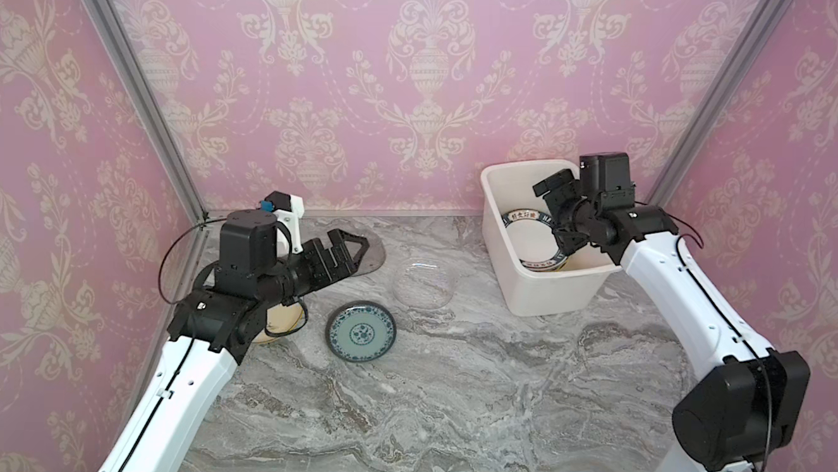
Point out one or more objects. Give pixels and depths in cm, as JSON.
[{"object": "clear glass plate", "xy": [422, 286], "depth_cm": 109.2}]
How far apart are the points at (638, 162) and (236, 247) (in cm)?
101.7
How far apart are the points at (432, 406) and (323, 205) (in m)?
0.61
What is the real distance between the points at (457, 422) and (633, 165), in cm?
76.5
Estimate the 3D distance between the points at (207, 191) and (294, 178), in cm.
23.8
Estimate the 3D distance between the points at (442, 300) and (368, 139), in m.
0.41
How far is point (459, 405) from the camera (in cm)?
91.0
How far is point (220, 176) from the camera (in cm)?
118.2
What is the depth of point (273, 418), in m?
0.90
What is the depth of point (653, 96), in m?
1.01
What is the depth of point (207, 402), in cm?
48.1
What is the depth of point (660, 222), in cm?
59.5
